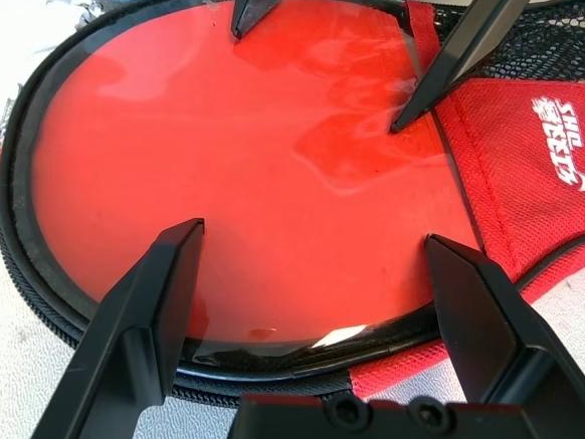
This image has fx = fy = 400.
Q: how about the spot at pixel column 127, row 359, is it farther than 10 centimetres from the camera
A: No
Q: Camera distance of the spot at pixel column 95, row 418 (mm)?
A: 63 millimetres
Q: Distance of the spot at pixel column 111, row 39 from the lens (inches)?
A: 6.1 inches
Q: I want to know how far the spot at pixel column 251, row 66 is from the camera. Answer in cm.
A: 15.7 centimetres
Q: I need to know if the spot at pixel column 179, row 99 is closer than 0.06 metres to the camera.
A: No
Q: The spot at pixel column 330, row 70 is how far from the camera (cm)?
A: 16.5 centimetres
